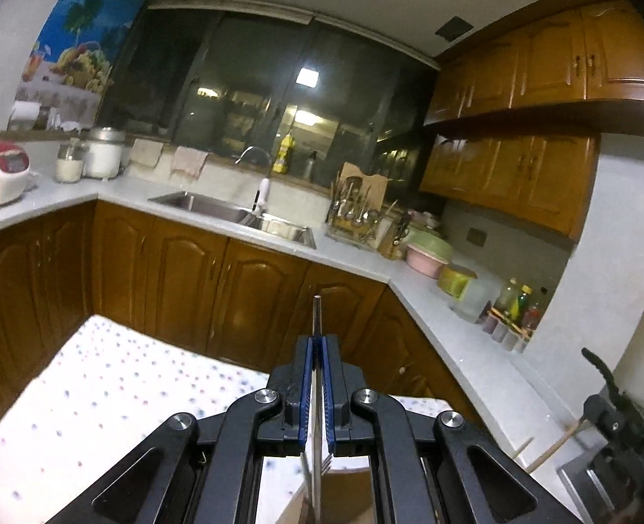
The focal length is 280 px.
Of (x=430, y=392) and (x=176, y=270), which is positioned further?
(x=176, y=270)

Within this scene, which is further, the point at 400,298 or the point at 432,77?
the point at 432,77

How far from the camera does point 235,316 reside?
3.882ft

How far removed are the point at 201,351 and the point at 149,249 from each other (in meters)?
0.556

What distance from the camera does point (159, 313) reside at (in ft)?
3.757

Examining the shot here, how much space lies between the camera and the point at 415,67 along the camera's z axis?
153.3cm

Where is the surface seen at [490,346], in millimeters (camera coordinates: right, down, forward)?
(588, 287, 801)

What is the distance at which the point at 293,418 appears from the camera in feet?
0.249

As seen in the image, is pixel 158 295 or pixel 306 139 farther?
pixel 306 139

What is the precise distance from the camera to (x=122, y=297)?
109.9 centimetres

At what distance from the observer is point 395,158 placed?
1.729 metres

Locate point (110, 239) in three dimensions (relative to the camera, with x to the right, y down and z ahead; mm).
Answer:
(-970, -117, 1001)

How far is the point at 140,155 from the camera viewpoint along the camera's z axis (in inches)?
53.12

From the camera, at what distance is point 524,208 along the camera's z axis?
805 millimetres

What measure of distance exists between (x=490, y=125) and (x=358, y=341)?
123.6cm

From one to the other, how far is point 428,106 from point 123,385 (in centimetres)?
211.9

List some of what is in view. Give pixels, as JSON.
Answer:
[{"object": "metal stick", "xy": [317, 319]}]

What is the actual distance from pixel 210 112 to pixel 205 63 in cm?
39.9
